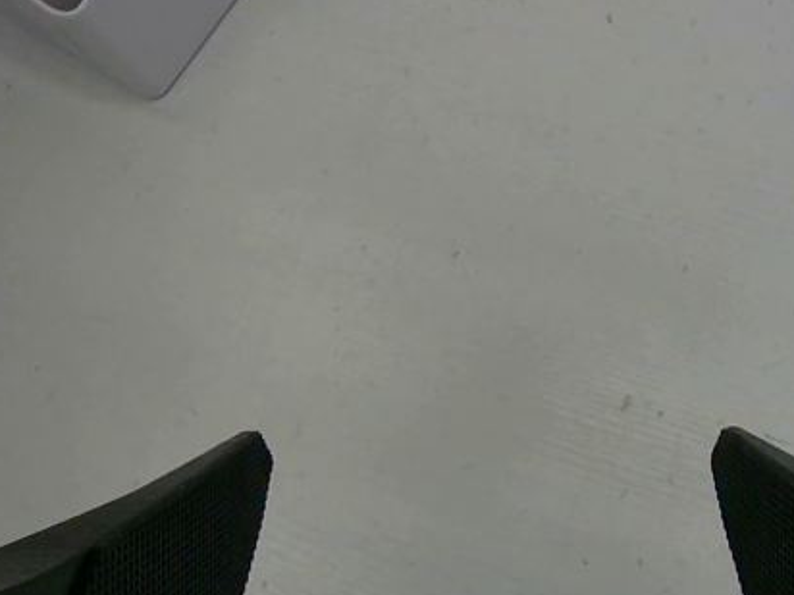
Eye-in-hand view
The gap between the jaw tips and the organiser at (x=155, y=4) is about 30.2 centimetres.
